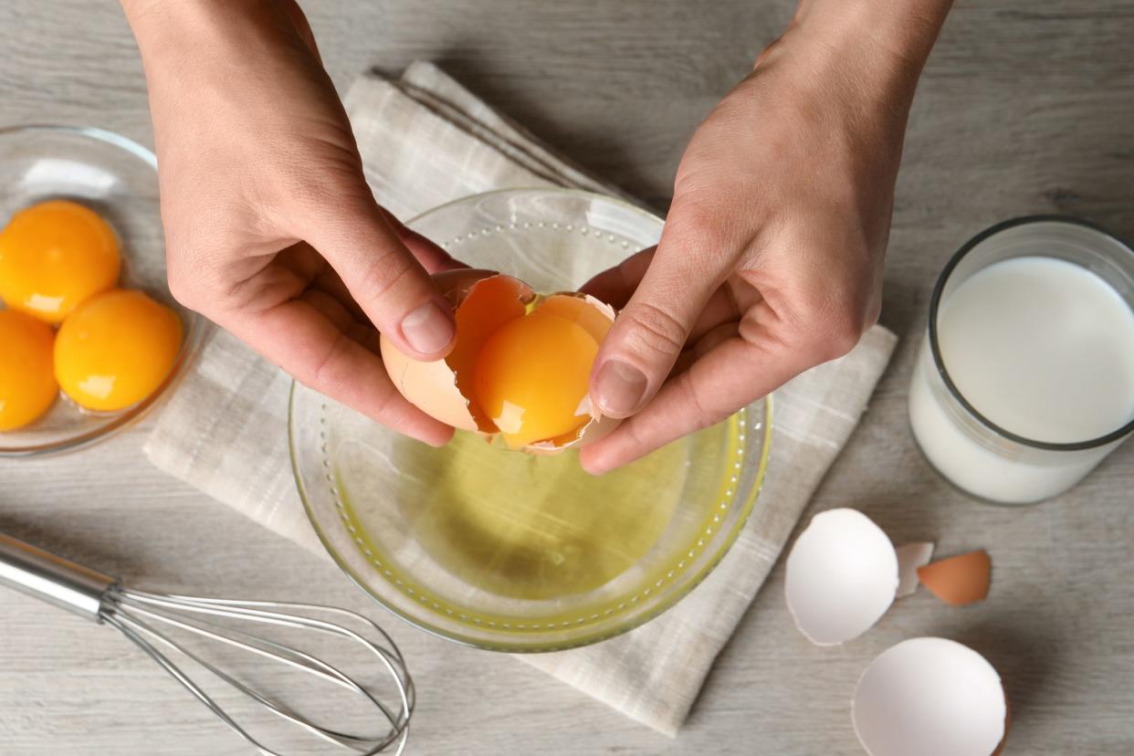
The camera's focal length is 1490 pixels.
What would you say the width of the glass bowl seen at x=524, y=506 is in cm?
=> About 14.2cm.
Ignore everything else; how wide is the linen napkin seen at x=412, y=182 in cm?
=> About 19.3cm.
